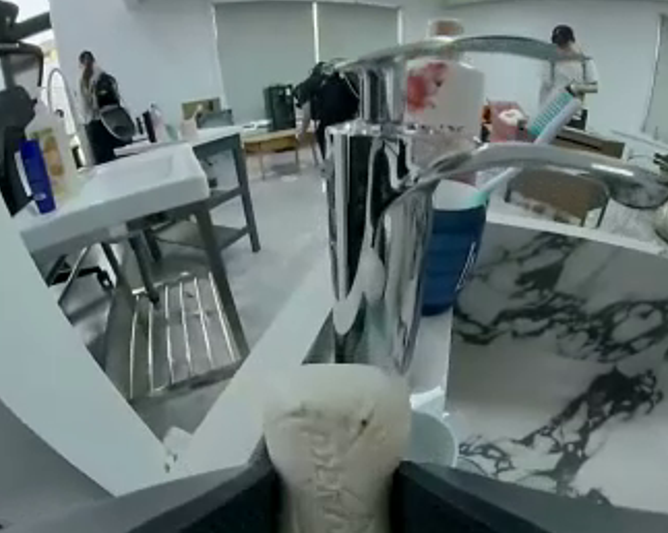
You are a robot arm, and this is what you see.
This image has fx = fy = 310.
Depth estimate for the faucet at (377,220), please. Measure in centimeters.
11.1 centimetres
Measured from the camera, is point (180,178) farther than point (377,186)? Write 1 for yes and 0 for no.
1
Distance between point (271,209) and point (340,395) please
Measure in centimeters.
270.4 centimetres
Along the viewing direction, how far away is point (282,294) (centimeters)?
158.8 centimetres
